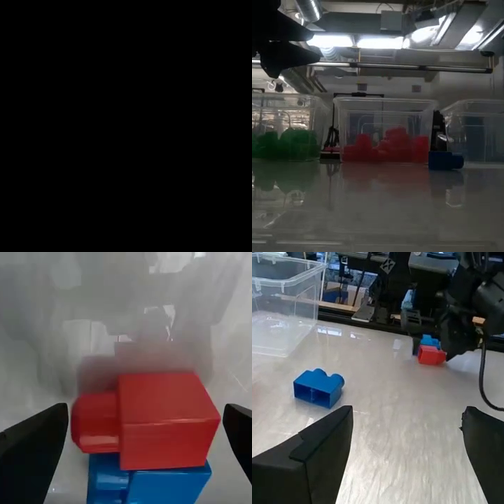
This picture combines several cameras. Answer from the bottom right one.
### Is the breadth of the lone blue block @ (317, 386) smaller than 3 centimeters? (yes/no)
no

